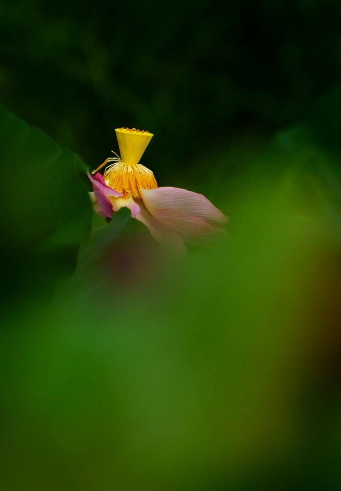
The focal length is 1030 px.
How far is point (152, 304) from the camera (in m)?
0.466
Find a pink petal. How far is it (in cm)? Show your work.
Pixel: (181, 203)
Edge pixels: (141, 193), (226, 217)
Size in pixels = sqrt((226 - 141)^2 + (217 - 193)^2) = 88 px
Physical size ≈ 7.3 cm
Distance = focal length * physical size / size in pixels = 1030 * 7.3 / 88 = 85.4 cm
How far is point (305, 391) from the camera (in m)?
0.452
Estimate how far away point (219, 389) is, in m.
0.447
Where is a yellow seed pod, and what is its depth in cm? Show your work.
Pixel: (132, 144)
Edge pixels: (130, 163), (134, 128)
Size in pixels = sqrt((134 - 130)^2 + (163 - 128)^2) = 35 px
Physical size ≈ 3.3 cm
Distance = focal length * physical size / size in pixels = 1030 * 3.3 / 35 = 97.1 cm
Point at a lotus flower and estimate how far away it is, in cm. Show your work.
Pixel: (151, 198)
Edge pixels: (103, 162), (207, 236)
Size in pixels = sqrt((207 - 103)^2 + (236 - 162)^2) = 128 px
Physical size ≈ 10.8 cm
Distance = focal length * physical size / size in pixels = 1030 * 10.8 / 128 = 86.9 cm
